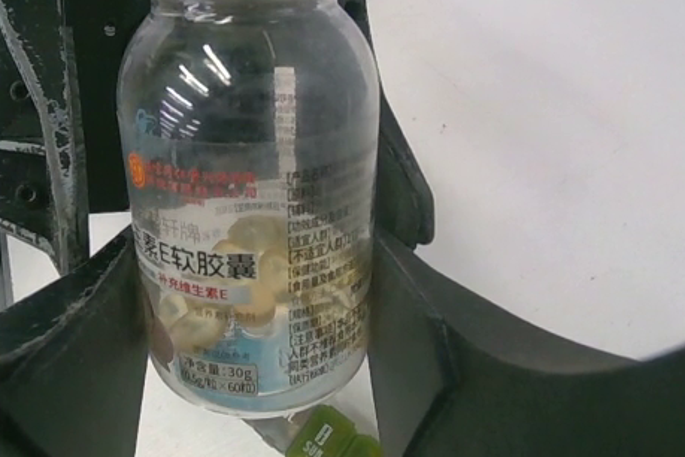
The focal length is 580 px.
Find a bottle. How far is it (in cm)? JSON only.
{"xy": [249, 91], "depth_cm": 9.4}
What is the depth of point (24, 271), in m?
0.553
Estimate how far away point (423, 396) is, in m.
0.086
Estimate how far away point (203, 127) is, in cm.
9.6
